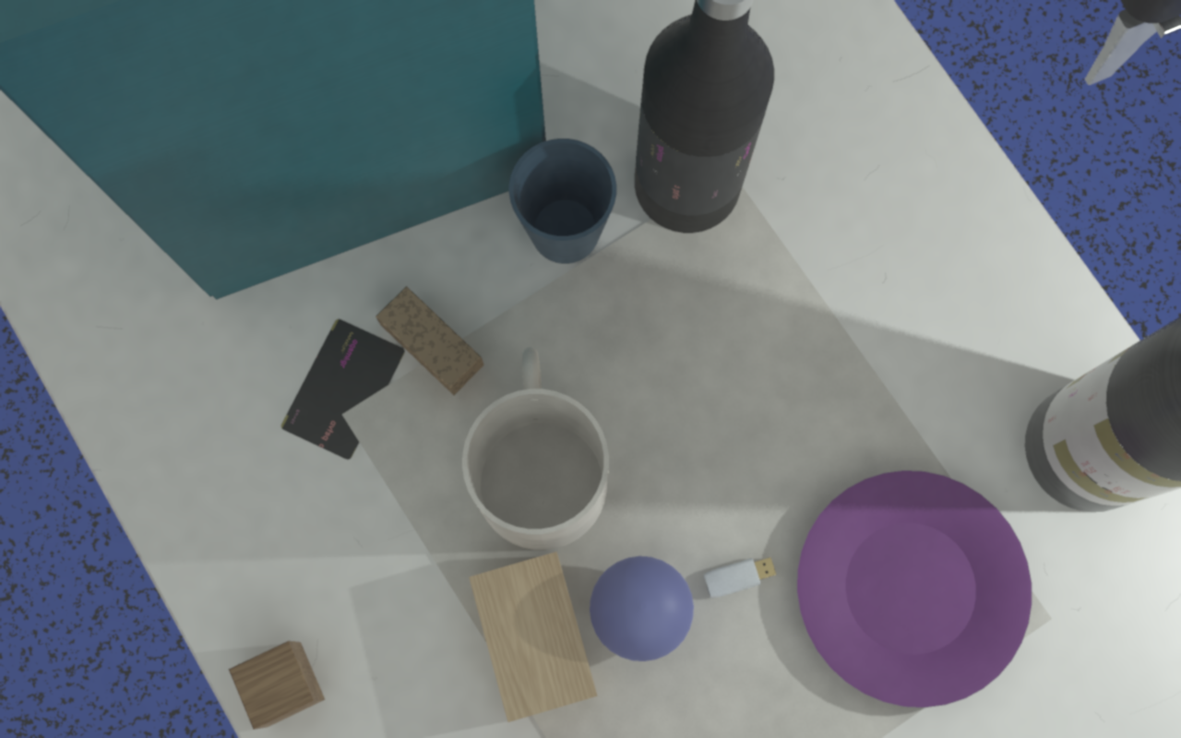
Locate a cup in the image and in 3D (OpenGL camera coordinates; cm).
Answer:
(563, 197), at (-1.9, 12.0, -99.0)

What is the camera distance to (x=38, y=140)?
1007 millimetres

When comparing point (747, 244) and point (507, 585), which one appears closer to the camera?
point (507, 585)

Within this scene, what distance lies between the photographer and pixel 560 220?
0.990 meters

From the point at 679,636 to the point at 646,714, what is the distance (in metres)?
0.071

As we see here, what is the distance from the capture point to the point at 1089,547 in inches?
37.25

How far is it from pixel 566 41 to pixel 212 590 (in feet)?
1.506

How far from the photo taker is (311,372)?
971 millimetres

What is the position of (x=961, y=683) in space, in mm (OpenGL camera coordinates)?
(240, -203, -913)

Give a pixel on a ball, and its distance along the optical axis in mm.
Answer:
[641, 608], 870 mm

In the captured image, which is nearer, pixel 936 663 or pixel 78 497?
pixel 936 663

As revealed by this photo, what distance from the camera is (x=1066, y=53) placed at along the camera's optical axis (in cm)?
183.8

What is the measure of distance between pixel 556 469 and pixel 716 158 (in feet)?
0.792

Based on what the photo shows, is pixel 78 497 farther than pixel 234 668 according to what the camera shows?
Yes

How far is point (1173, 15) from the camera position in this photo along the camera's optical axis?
0.700 m

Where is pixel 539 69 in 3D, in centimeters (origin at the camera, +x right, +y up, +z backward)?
(-3.0, 17.7, -83.3)

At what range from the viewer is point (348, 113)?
0.783 m

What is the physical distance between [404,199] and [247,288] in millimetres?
137

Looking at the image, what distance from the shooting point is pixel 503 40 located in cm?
77.0
